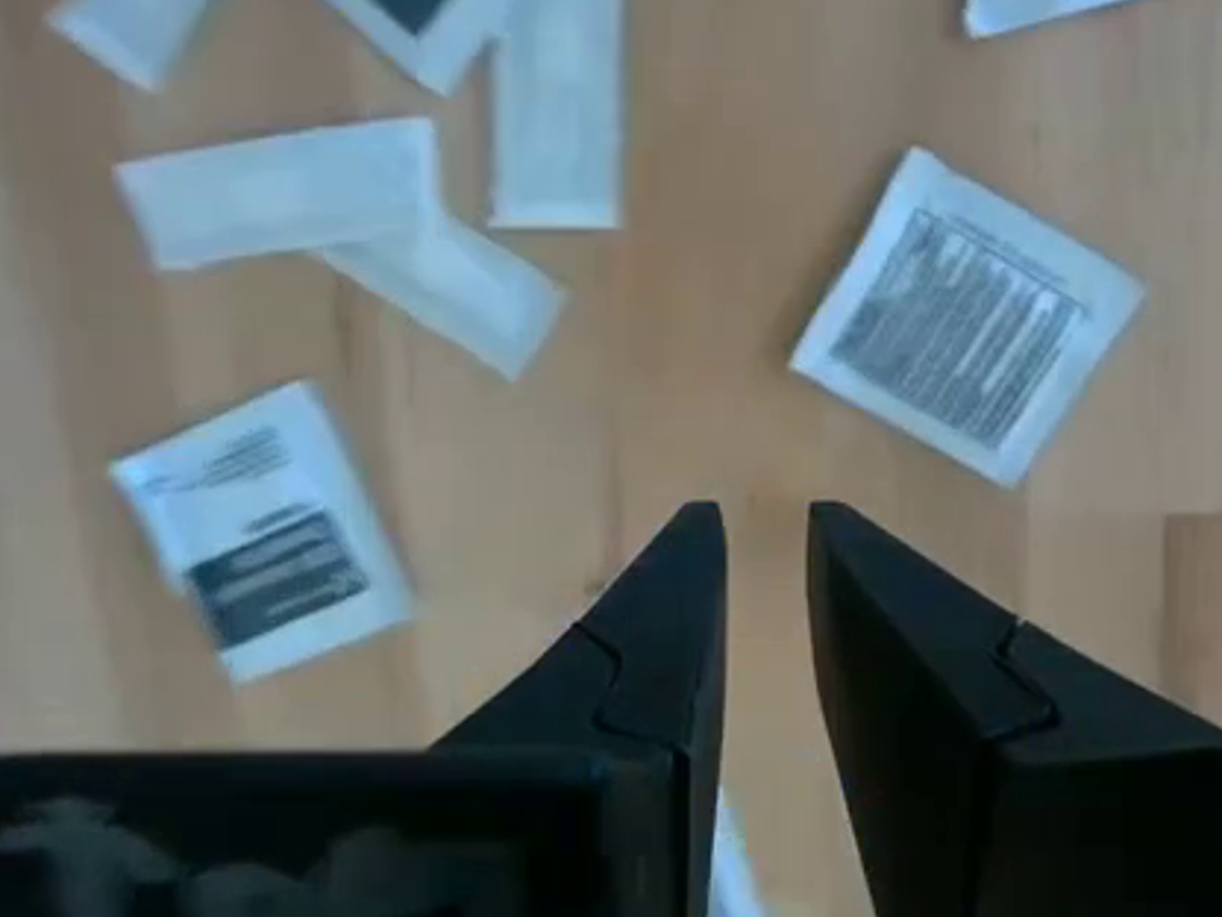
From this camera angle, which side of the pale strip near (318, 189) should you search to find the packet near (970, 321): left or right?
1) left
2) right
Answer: 2) right
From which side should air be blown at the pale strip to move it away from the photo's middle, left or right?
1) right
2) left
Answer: 1) right
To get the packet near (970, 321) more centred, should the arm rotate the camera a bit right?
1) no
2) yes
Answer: 2) yes
